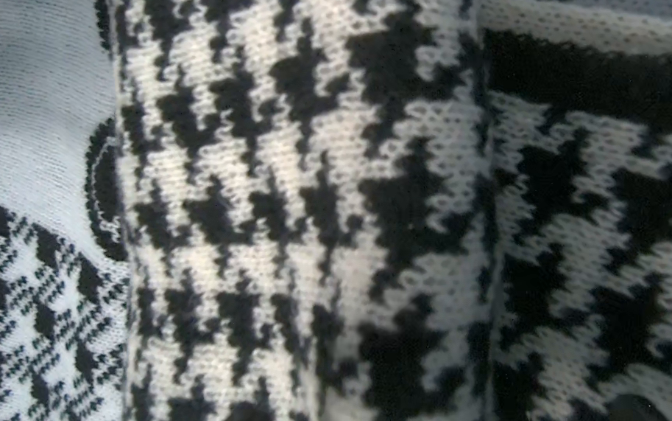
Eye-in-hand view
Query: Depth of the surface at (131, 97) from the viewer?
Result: 0.149 m
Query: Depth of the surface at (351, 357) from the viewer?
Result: 0.101 m
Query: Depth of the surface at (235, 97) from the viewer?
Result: 0.123 m
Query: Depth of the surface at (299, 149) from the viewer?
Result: 0.111 m
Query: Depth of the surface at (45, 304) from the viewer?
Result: 0.290 m
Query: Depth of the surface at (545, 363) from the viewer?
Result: 0.123 m
